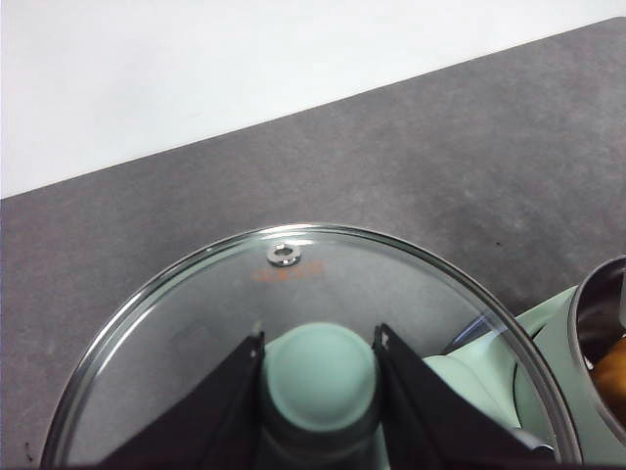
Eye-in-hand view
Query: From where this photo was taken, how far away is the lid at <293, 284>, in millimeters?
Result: about 165 millimeters
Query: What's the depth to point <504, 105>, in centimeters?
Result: about 61.9 centimeters
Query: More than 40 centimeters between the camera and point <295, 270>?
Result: no
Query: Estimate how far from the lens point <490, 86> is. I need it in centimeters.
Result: about 64.4 centimeters
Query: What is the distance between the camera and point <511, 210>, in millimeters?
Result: about 502 millimeters
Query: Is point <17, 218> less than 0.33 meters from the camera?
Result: no
